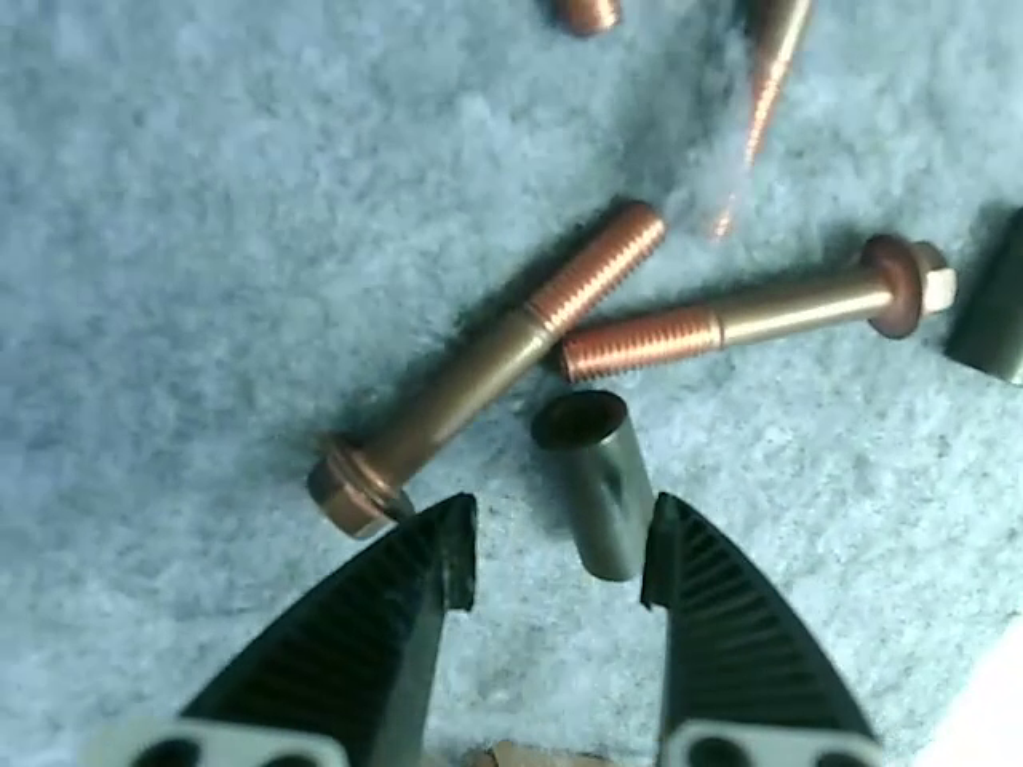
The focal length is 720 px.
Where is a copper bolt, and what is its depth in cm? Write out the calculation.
Pixel: (900, 283)
Endpoints: (613, 323), (954, 277)
Size in the image = √((954 − 613)² + (323 − 277)²) = 344 px
Actual size ≈ 6.4 cm
Depth = focal length × actual size / size in the image = 720 × 6.4 / 344 = 13.4 cm
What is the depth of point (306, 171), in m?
0.108
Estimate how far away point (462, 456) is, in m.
0.134
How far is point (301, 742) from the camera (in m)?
0.071
